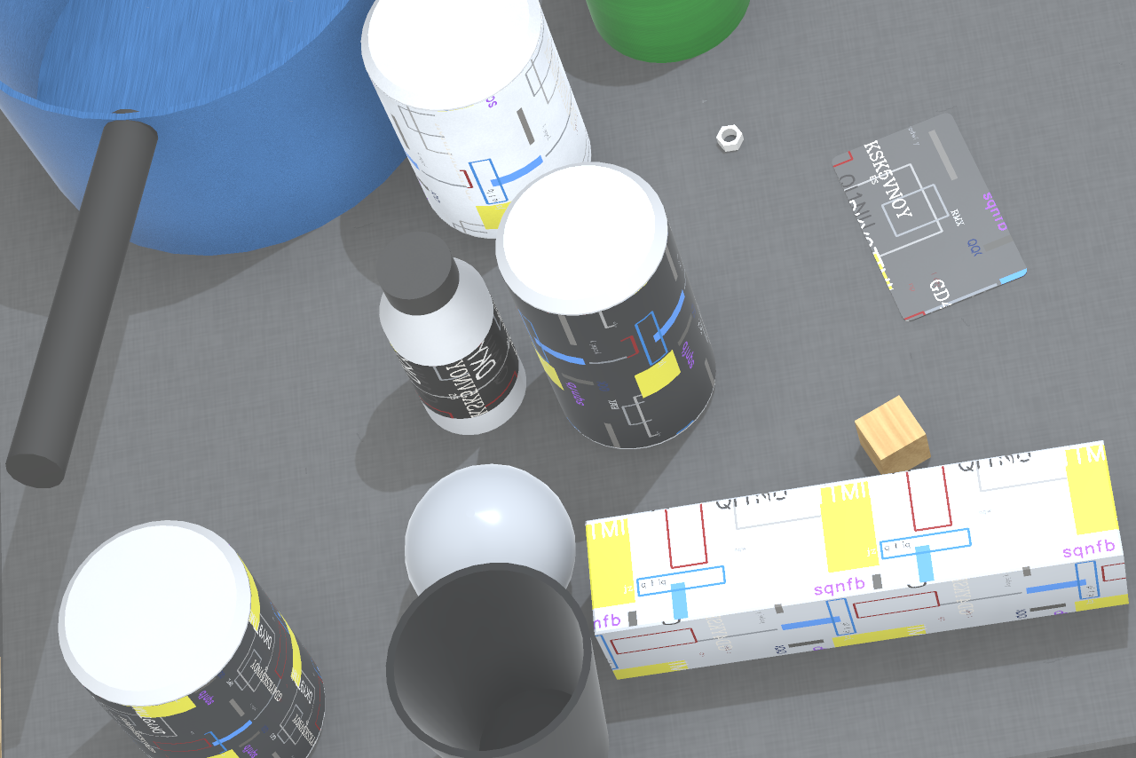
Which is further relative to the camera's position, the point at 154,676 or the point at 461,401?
the point at 461,401

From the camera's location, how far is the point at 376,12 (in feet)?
4.023

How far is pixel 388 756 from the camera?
3.924ft

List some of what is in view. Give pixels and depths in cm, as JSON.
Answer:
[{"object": "can", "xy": [473, 100], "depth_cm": 120.1}, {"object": "cup", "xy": [498, 667], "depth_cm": 117.4}]

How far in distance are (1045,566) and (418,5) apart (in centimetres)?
33.6

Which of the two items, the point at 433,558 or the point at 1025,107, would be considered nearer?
the point at 433,558

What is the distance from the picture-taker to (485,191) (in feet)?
4.123

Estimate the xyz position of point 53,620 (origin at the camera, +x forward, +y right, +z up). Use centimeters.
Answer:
(125.4, -21.1, -9.9)

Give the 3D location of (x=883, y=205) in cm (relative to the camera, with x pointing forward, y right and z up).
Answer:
(126.5, 13.0, 7.2)

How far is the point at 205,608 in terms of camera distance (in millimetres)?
1117

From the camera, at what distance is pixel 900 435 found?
3.912ft

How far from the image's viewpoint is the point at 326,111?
125.8 centimetres

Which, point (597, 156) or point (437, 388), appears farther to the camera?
point (597, 156)

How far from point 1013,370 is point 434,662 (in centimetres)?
26.3

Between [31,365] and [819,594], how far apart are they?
0.379m

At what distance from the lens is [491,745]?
1.185 metres

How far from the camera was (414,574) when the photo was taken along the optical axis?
117.8 centimetres

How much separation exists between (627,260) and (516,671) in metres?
0.168
